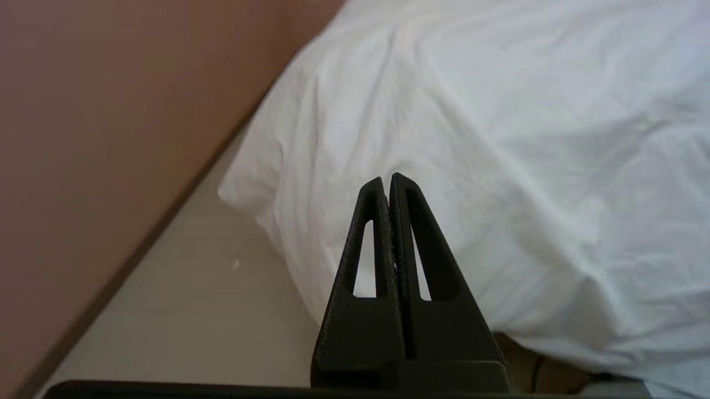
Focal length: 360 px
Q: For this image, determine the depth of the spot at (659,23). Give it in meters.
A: Somewhere near 0.403 meters.
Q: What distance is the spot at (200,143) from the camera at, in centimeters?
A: It's 143.3 centimeters away.
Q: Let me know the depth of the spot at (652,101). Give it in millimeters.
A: Depth: 350 millimeters.
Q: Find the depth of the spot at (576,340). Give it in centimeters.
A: The depth is 41.4 centimeters.
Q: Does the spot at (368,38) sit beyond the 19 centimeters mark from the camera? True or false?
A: true
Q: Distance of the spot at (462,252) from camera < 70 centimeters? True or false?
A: true
